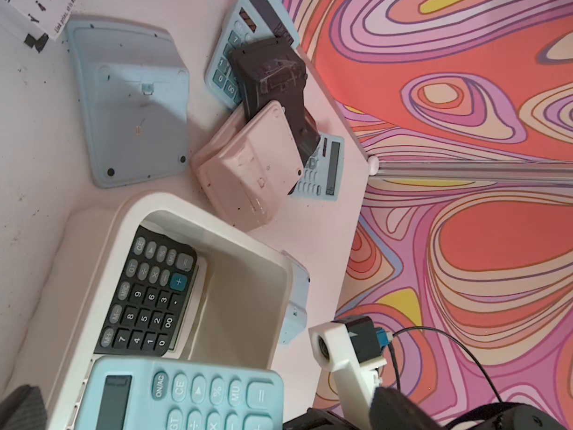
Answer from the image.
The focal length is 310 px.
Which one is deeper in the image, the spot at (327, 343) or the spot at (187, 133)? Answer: the spot at (187, 133)
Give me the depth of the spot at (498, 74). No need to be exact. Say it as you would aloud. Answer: sixty-one centimetres
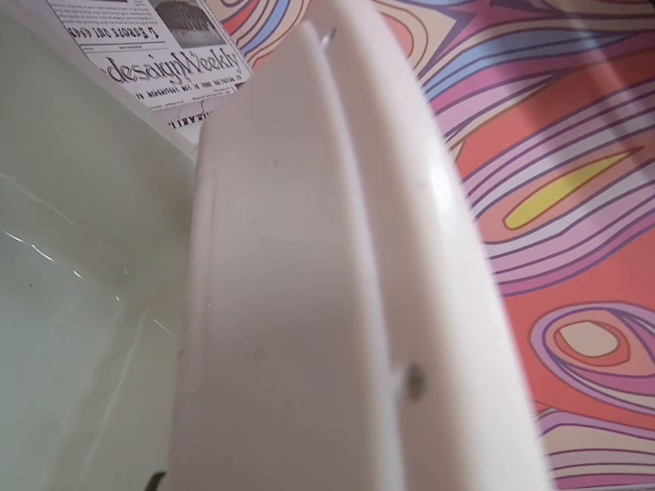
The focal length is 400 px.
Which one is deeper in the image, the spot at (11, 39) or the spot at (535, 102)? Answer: the spot at (535, 102)
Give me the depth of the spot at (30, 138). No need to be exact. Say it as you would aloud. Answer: twenty-two centimetres
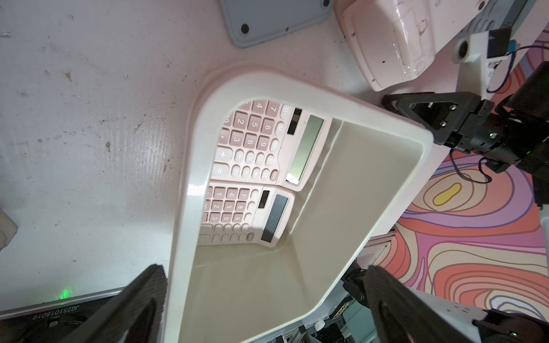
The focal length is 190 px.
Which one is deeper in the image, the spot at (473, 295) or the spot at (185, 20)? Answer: the spot at (473, 295)
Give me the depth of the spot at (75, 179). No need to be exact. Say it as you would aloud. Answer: twenty centimetres
